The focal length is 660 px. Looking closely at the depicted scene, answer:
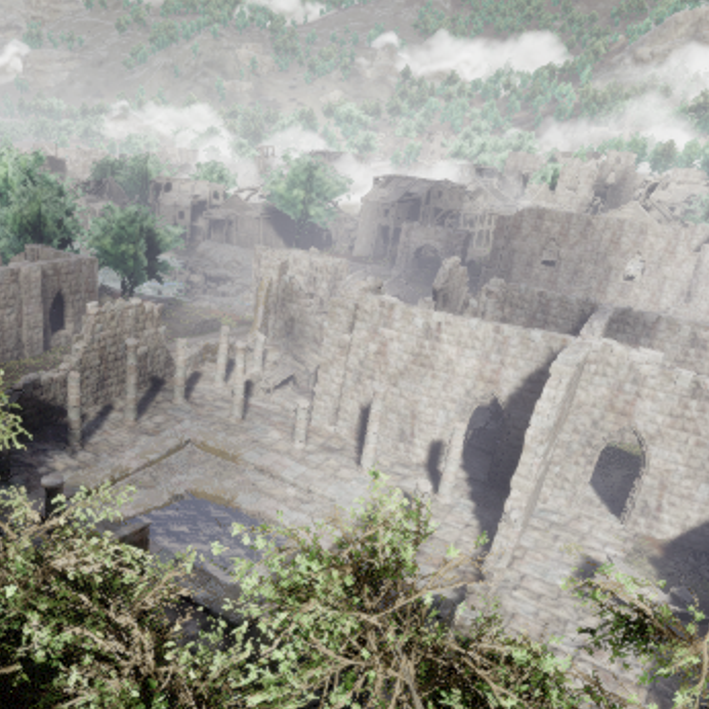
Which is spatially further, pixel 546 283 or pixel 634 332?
pixel 546 283

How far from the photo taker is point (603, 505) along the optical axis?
2884 centimetres

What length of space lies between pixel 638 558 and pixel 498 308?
617 inches

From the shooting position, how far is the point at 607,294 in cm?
7238

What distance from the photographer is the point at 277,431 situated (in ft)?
101

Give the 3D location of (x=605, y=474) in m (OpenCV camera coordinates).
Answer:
(11.52, 5.71, 31.99)

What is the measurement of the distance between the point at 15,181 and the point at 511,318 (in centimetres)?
4715

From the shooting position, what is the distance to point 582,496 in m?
27.8

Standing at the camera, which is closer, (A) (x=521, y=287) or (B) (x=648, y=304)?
(A) (x=521, y=287)

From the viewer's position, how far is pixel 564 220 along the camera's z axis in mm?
73318

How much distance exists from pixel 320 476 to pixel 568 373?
33.2 feet

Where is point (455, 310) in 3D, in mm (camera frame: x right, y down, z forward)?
(6604, -2795, 45854)

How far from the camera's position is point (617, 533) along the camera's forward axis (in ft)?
87.5

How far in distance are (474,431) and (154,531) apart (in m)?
16.8

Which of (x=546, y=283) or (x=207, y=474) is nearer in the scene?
(x=207, y=474)

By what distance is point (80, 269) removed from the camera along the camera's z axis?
141ft

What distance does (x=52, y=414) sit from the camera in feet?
91.1

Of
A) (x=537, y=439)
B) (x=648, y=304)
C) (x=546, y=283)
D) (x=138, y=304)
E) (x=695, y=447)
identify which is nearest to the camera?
(x=537, y=439)

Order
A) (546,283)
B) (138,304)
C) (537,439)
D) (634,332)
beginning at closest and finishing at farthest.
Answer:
(537,439) → (138,304) → (634,332) → (546,283)

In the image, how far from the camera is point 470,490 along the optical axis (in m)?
28.3

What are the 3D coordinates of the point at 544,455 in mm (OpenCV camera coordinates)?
(6590, 3678, 24067)

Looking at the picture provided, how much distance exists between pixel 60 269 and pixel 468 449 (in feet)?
92.3

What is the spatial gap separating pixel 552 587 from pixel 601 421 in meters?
7.18
